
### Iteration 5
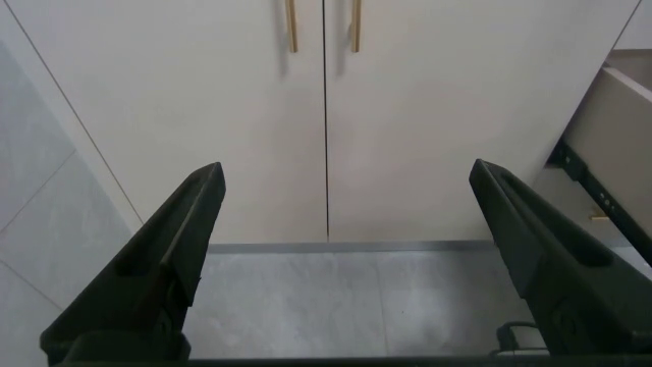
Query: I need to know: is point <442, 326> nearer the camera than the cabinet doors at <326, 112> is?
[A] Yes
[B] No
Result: B
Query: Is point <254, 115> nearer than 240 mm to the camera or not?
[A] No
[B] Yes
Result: A
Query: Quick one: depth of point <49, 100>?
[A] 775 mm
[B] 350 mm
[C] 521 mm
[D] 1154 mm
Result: C

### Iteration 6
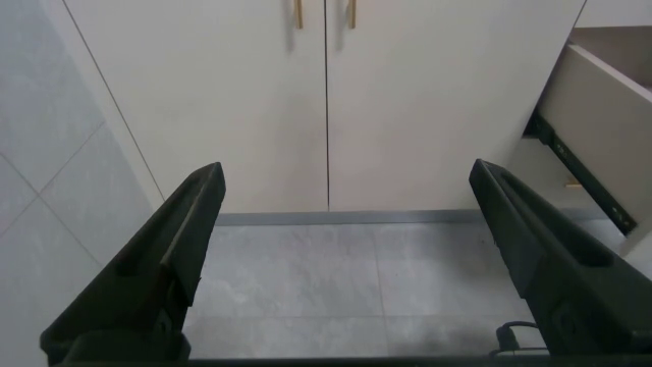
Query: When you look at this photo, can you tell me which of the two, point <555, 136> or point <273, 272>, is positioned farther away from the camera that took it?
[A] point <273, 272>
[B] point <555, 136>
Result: A
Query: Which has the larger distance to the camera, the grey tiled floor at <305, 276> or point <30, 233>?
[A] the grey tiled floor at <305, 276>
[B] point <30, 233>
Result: A
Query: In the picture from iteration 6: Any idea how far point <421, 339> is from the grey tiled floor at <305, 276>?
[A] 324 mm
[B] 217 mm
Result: A
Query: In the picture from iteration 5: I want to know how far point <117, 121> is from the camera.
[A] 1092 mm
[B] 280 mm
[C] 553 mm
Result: C

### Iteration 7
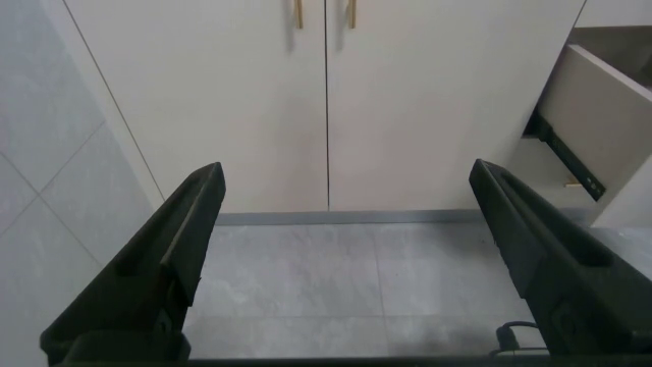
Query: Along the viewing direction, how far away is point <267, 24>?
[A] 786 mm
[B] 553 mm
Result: B
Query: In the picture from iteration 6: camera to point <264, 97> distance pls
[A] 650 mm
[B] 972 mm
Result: A
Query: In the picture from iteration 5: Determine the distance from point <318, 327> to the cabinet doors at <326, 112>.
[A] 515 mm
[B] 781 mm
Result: A

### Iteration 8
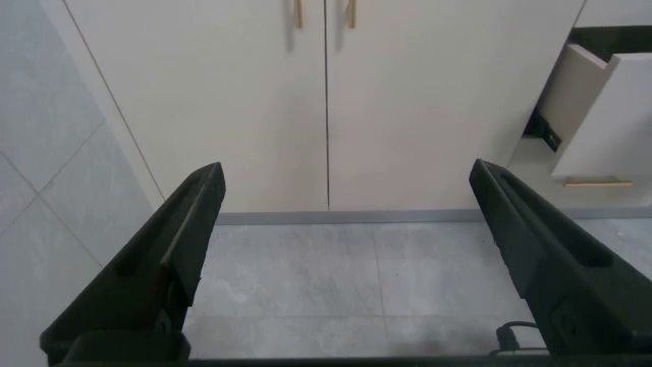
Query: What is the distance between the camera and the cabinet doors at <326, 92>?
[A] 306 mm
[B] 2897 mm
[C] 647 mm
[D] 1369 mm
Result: C
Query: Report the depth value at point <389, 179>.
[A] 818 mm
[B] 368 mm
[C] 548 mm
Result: A
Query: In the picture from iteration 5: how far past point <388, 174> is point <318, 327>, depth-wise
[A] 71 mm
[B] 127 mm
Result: B
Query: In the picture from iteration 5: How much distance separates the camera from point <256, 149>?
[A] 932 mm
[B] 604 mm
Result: B
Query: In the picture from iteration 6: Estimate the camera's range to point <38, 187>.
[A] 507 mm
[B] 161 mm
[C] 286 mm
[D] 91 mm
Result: A
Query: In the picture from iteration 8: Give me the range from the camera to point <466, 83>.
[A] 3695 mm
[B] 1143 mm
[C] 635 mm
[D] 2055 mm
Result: C
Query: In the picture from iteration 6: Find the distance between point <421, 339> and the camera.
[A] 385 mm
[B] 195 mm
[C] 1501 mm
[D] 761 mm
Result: D
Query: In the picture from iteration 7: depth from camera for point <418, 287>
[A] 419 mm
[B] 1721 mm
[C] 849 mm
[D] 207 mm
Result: C
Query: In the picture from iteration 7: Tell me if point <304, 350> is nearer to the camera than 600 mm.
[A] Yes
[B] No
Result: B
